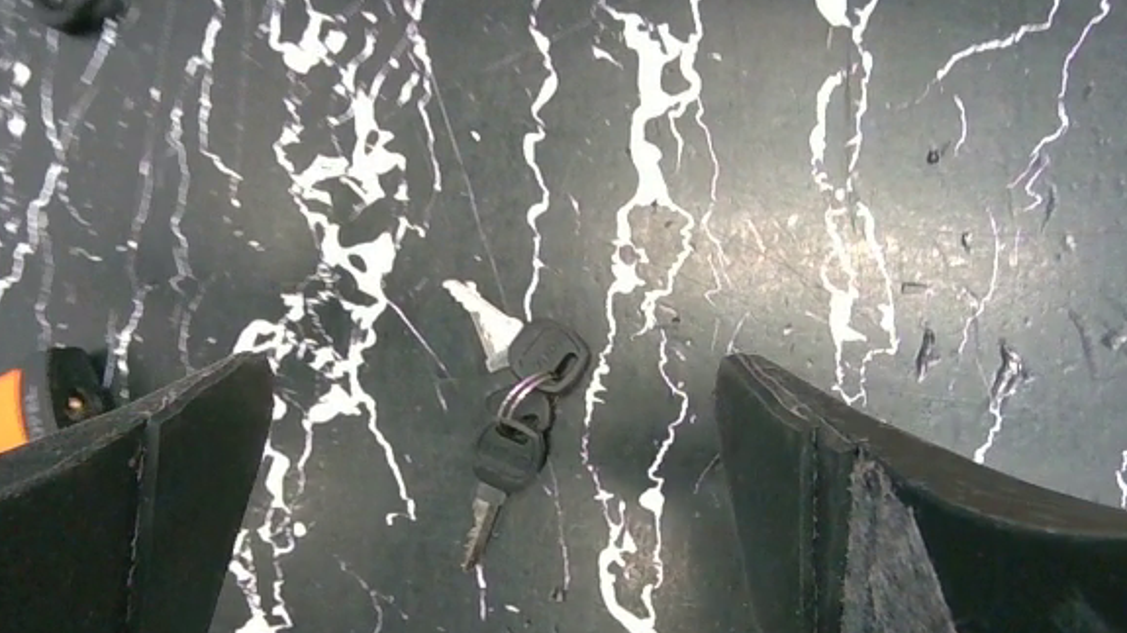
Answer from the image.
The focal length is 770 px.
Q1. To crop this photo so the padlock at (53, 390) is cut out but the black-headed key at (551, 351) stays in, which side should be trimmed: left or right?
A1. Left

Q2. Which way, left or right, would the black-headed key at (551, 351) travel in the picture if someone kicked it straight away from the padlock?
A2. Right

